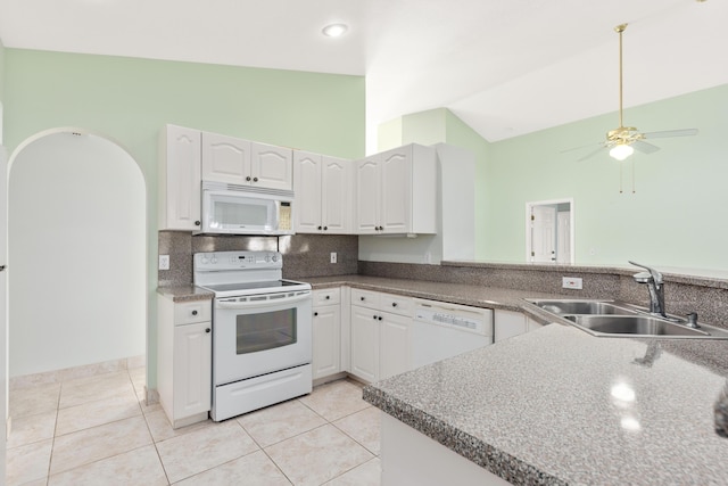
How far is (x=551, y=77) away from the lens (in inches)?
200

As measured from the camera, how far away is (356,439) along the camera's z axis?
2.25 metres

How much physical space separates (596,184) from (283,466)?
6205 millimetres

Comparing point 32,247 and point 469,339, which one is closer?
point 469,339

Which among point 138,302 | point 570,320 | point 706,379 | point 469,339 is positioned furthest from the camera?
point 138,302

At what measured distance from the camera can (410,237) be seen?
3420 mm

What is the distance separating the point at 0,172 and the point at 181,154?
3.74 feet

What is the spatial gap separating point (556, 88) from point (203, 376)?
587 centimetres

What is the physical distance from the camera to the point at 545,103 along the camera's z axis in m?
5.78

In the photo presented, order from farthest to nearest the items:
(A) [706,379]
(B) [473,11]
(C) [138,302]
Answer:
(C) [138,302]
(B) [473,11]
(A) [706,379]

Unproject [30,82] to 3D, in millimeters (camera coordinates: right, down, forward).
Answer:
(-2229, -1071, 2402)

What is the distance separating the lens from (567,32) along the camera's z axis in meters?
3.45

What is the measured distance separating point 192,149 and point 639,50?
5054 mm

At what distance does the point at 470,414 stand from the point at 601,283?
201cm

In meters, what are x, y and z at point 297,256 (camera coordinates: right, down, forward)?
(-0.65, 0.13, 3.54)

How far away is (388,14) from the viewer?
263cm

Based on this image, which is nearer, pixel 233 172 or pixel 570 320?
pixel 570 320

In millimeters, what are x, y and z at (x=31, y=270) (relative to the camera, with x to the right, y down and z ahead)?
(-2737, 225, 2959)

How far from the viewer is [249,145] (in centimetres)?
294

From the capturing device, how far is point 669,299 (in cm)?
173

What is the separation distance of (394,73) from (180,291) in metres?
3.03

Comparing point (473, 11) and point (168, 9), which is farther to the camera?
point (473, 11)

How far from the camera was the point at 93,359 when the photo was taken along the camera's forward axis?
128 inches
